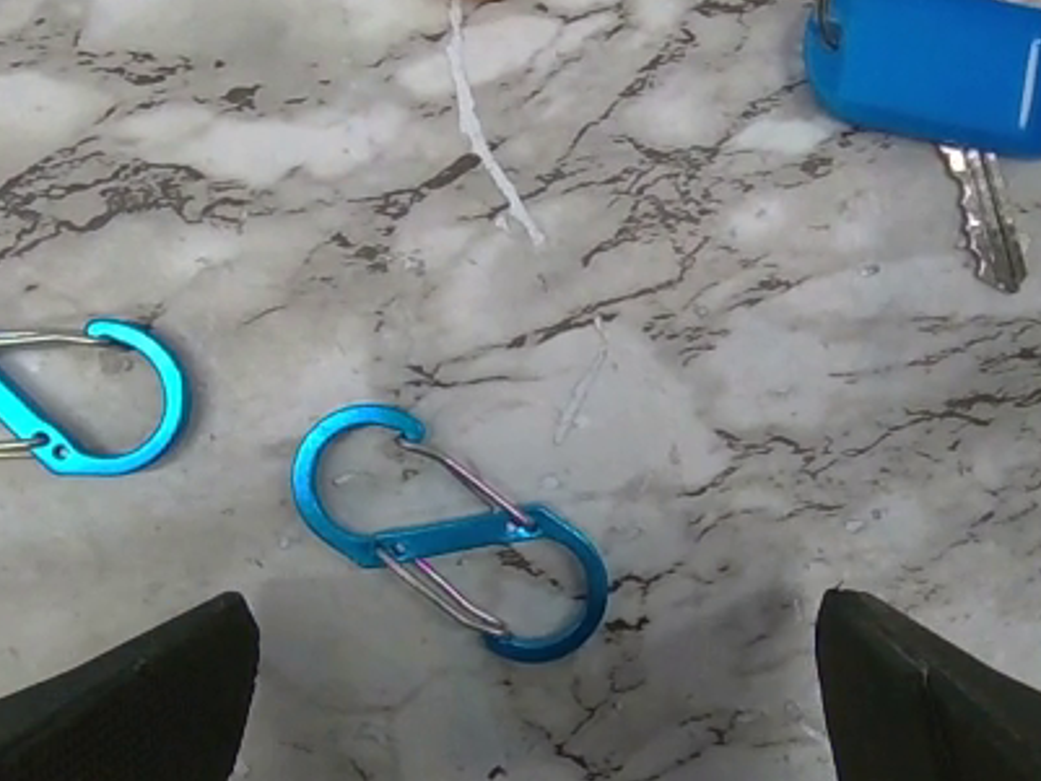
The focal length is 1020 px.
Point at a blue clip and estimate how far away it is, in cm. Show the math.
Pixel: (401, 551)
Edge pixels: (305, 436), (593, 631)
Apparent size = √((593 - 305)² + (631 - 436)²) = 348 px
True size ≈ 5.2 cm
Depth = focal length · true size / apparent size = 1020 · 5.2 / 348 = 15.2 cm
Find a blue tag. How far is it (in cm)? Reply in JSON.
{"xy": [935, 60], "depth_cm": 15.0}
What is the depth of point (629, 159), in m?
0.153
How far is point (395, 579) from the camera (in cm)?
15.6
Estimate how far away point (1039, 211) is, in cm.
16.1
